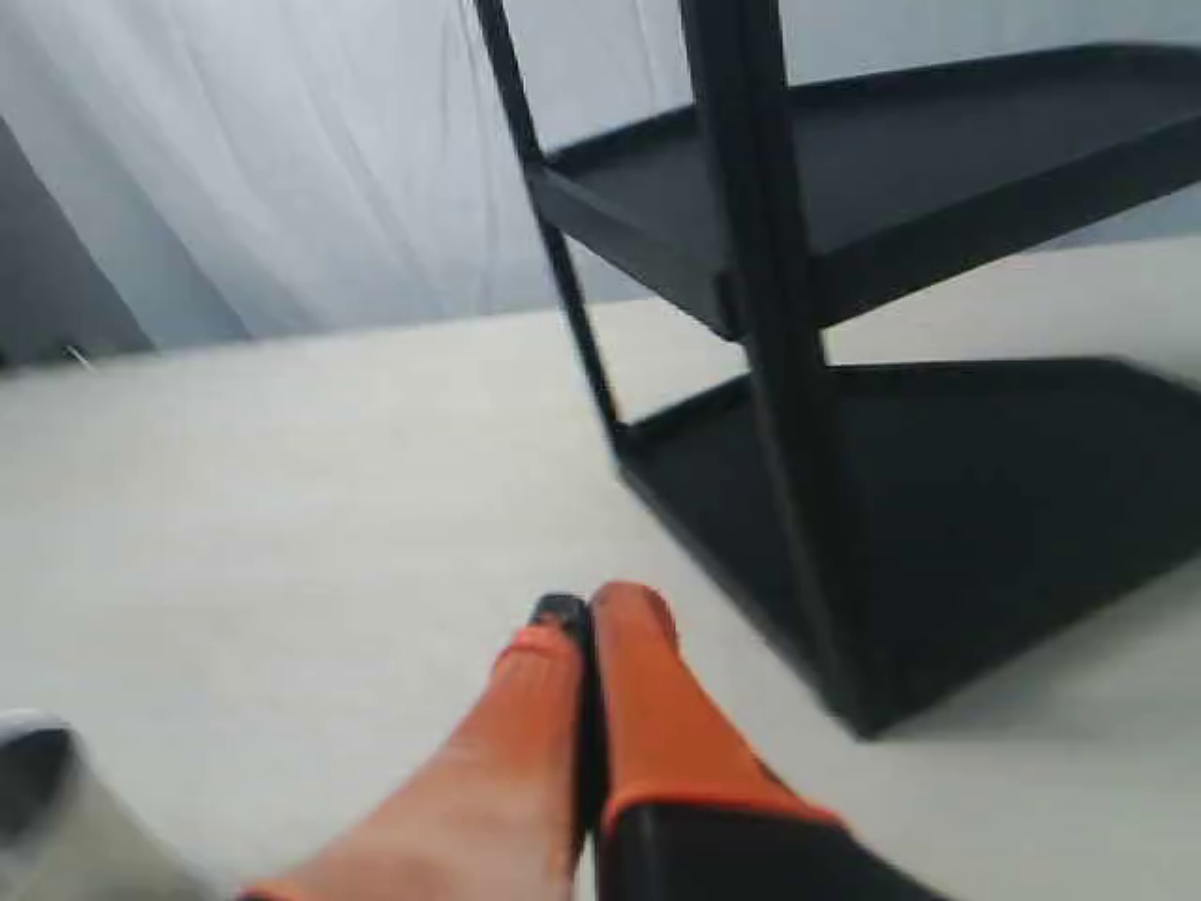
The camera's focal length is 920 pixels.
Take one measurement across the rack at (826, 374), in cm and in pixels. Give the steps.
Actual size: about 26.5 cm
Opposite edges: (836, 81), (836, 717)
Apparent size = 717 - 81 = 636 px
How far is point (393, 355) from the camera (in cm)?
75.8
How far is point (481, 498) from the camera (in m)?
0.538
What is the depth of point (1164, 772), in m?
0.292
